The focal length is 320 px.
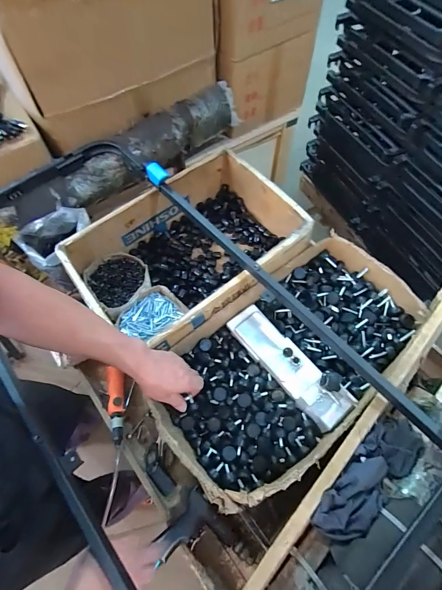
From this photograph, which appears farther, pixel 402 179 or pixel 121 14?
pixel 402 179

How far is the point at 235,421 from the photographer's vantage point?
0.666 meters

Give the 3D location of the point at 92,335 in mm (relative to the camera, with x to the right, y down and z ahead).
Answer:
(-200, 63, 500)

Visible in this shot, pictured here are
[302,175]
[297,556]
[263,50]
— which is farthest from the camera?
[302,175]

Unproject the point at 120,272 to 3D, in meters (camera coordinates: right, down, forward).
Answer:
(-0.261, -0.058, 0.839)

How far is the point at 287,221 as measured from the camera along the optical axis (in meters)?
0.843

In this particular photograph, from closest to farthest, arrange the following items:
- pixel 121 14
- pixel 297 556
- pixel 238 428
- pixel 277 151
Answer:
pixel 297 556 < pixel 238 428 < pixel 121 14 < pixel 277 151

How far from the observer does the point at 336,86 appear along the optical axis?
1.398 m

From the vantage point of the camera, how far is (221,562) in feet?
2.112

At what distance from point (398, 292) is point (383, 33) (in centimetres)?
100.1

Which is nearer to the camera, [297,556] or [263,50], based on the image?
[297,556]

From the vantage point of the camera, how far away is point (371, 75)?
1254 millimetres

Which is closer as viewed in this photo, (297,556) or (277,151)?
(297,556)

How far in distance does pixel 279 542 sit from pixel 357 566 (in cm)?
11.1

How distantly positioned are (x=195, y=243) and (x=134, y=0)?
1.855 feet

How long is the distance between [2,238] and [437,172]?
1.362m

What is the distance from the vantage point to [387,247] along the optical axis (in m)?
1.470

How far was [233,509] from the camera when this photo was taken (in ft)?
1.741

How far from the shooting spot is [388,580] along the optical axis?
42.8 cm

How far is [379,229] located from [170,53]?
3.615 ft

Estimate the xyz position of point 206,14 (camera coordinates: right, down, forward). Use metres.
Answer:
(-0.037, -0.691, 0.794)

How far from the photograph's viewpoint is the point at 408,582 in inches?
17.29

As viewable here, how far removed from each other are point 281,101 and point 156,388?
3.368ft
